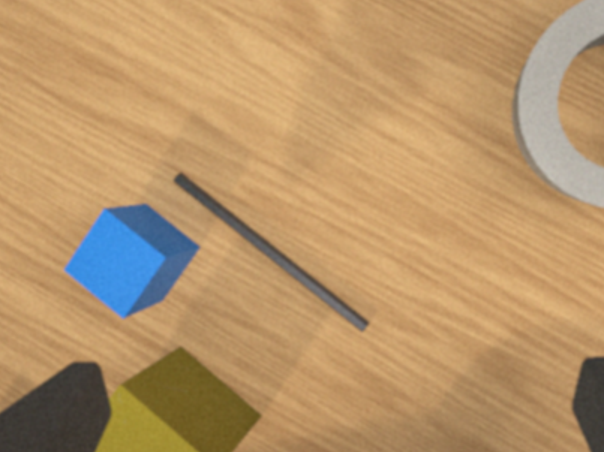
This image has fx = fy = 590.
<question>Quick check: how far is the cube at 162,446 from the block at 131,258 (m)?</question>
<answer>It comes to 0.048 metres.</answer>
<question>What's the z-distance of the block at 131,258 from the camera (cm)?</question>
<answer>Depth: 15.9 centimetres.</answer>
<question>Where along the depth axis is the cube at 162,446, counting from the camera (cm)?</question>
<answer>Roughly 15.0 centimetres from the viewpoint.</answer>
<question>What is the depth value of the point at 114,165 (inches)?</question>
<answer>About 7.1 inches from the camera.</answer>
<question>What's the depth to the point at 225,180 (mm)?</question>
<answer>Roughly 173 millimetres from the viewpoint.</answer>
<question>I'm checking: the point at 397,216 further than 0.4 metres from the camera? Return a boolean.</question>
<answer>false</answer>
